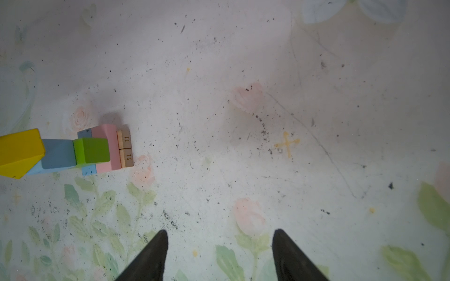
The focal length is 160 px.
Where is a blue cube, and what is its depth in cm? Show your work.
Position in the image: (58, 153)
Opposite edges: (48, 139), (51, 172)
Size in pixels = √((51 − 48)² + (172 − 139)²) = 33 px
Real size ≈ 3.3 cm
Depth = focal length × real size / size in pixels = 160 × 3.3 / 33 = 16.0 cm
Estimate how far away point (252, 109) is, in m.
0.181
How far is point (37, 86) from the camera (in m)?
0.302
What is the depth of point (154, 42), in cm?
22.0
